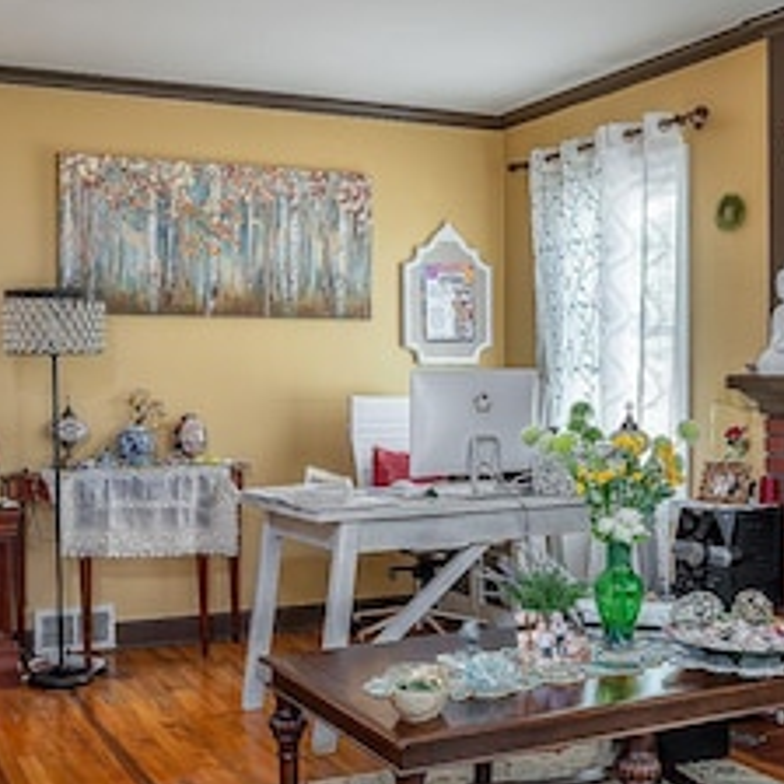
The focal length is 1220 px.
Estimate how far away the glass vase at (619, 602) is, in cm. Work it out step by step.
Opposite edges: (630, 546), (606, 645)
Actual span ≈ 25.9 cm
Span in pixels = √((630 − 606)² + (645 − 546)²) = 102 px
Distance = focal length × actual span ÷ span in pixels = 1220 × 25.9 ÷ 102 = 309.8 cm
